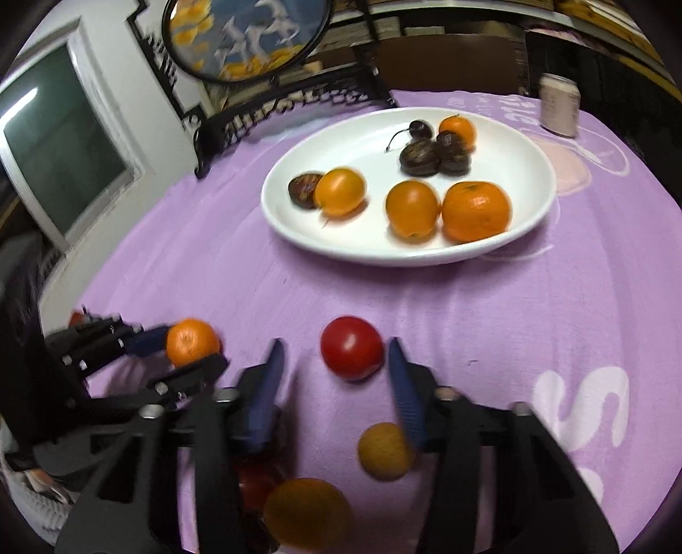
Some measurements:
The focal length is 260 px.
Query: Estimate the tomato at x=351, y=345's real width, not how big it looks in the image. Report lengths in centimeters.
Result: 2.8 cm
Query: How far does the tomato at x=351, y=345 lie from the point of view of this shot? Report lengths in centimeters.
Result: 11.5 cm
Query: Let me know the depth of the white plate. Report lengths in centimeters.
Result: 19.7 cm
